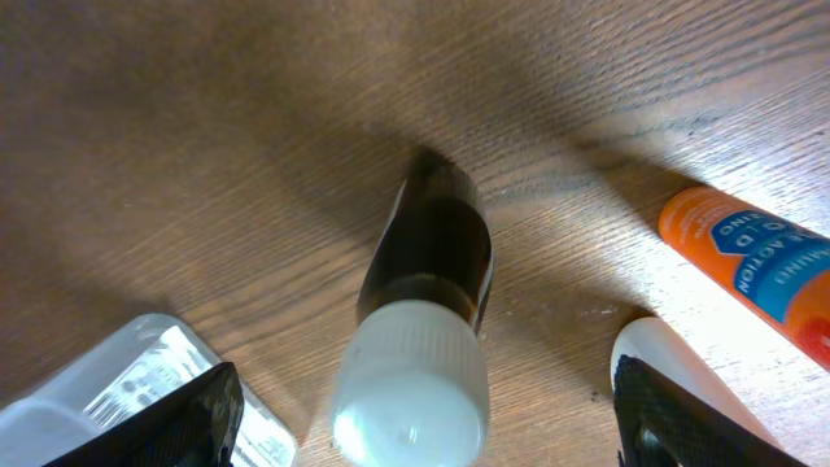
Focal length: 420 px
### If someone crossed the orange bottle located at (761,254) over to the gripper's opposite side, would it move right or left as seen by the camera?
Left.

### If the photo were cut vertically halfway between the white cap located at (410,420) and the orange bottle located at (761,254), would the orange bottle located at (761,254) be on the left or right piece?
Right.

